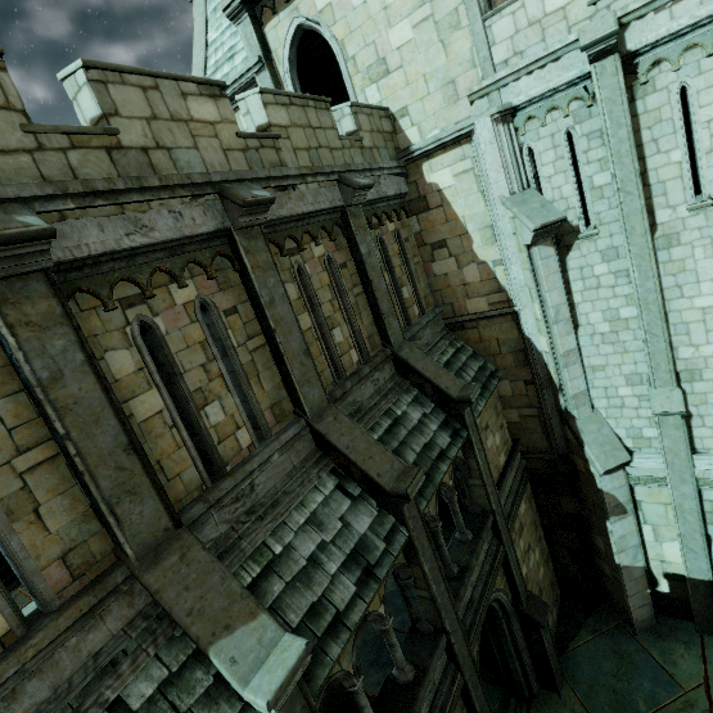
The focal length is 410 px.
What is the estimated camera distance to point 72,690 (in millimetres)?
4461

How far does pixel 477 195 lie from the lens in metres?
10.6

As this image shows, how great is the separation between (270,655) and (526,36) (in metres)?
12.1

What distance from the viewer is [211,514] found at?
5806 mm

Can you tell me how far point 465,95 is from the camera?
9.76 meters

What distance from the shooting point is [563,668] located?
39.5 ft

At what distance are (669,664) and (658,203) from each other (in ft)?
39.7

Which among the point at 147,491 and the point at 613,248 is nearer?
the point at 147,491

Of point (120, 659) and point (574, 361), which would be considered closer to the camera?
point (120, 659)

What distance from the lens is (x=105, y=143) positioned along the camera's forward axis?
509 cm

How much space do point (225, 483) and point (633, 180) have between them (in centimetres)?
987

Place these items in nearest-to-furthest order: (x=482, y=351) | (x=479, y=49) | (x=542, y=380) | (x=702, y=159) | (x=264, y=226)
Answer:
1. (x=264, y=226)
2. (x=702, y=159)
3. (x=479, y=49)
4. (x=542, y=380)
5. (x=482, y=351)

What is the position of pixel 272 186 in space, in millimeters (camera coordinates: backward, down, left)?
(-7156, -2997, 1452)

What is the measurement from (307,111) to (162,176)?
162 inches

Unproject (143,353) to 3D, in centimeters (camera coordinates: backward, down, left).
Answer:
(-542, -5, 274)

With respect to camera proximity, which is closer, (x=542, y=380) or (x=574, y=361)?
(x=574, y=361)

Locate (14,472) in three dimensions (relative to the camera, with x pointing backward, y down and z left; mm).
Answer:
(-4355, 1156, 3448)

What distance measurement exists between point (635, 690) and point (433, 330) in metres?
10.9

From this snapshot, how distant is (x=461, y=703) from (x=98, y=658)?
7.06 m

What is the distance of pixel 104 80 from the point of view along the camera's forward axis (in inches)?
203

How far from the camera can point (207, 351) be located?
6176mm

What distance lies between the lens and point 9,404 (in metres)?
4.37

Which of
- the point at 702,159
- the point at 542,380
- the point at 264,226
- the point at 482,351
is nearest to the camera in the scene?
the point at 264,226
